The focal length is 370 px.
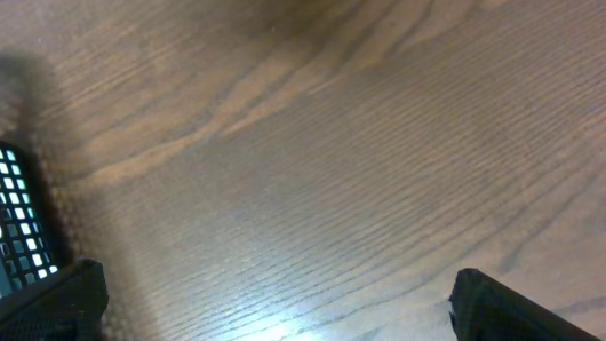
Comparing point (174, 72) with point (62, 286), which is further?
point (174, 72)

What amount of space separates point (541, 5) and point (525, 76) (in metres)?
0.055

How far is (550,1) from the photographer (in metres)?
0.284

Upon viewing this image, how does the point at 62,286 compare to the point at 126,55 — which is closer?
the point at 62,286

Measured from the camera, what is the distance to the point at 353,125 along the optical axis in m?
0.289

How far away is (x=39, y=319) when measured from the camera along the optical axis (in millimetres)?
69

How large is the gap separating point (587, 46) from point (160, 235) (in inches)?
13.91

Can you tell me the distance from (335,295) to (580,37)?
0.264 m

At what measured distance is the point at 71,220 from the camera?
0.296 m

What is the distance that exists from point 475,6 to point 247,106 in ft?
0.623

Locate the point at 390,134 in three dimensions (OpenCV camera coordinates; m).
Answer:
(0.066, -0.028, 0.287)

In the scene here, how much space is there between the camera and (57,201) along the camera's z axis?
0.297 meters

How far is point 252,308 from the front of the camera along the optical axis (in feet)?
0.951

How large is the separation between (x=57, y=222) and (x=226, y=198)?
0.147 meters

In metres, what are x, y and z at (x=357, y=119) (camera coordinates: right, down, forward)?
(0.041, -0.039, 0.288)

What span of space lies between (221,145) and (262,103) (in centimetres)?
4.7

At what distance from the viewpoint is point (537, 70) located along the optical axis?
0.284m

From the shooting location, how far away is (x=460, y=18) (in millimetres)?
286

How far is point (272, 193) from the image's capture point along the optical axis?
29.0cm

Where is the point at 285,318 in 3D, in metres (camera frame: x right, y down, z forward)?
(-0.014, 0.114, 0.289)
